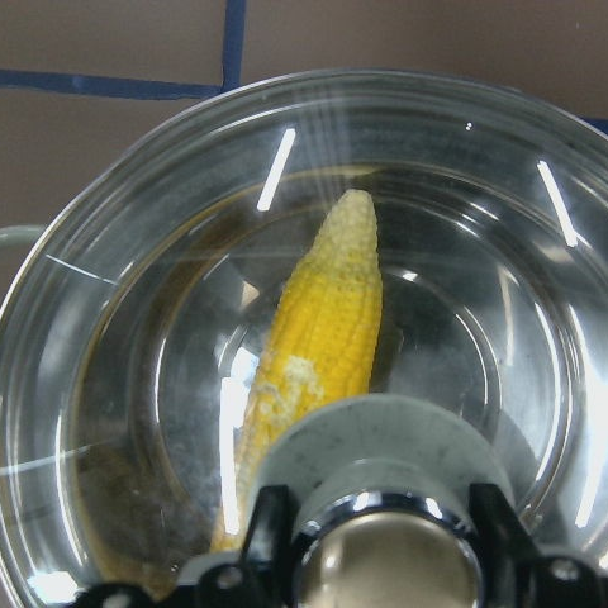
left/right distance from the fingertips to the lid right 8 centimetres
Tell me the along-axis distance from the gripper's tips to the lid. 8 centimetres
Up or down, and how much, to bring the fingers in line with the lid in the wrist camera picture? up 5 centimetres
